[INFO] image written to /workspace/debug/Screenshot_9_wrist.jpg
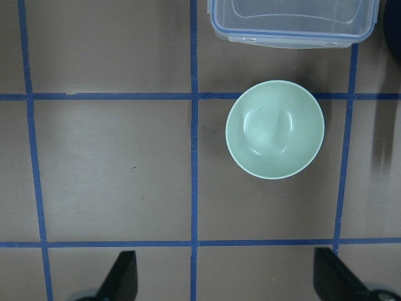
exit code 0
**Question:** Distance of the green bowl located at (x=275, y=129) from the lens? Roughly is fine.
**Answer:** 444 millimetres from the camera.

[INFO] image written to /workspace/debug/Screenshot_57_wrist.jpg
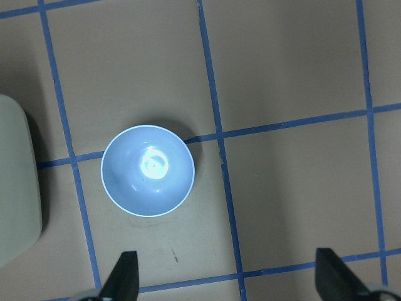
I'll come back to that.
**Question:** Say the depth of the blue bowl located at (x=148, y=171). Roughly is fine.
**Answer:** Around 476 millimetres.

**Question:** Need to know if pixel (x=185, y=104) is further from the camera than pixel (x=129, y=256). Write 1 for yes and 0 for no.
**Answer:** 1

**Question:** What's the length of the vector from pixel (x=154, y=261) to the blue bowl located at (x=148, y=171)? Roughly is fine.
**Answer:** It comes to 155 millimetres.

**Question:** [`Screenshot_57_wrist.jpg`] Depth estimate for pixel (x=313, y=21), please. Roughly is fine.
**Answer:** I'd estimate 458 millimetres.

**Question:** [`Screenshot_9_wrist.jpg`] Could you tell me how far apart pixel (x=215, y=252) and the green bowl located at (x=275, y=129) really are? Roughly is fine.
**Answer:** I get 224 millimetres.

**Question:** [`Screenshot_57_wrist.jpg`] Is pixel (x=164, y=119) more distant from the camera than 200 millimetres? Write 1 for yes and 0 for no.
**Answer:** 1

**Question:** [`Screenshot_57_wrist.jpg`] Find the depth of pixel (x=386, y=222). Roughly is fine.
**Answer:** Roughly 489 millimetres from the viewpoint.

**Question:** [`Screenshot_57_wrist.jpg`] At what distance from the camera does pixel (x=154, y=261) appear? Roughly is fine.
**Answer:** Close to 495 millimetres.

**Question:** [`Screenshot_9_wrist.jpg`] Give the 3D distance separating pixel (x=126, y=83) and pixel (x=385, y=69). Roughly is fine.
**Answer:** Straight line: 390 millimetres.

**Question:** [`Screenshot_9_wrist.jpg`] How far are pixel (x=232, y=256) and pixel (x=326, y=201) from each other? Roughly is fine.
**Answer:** 179 millimetres or so.

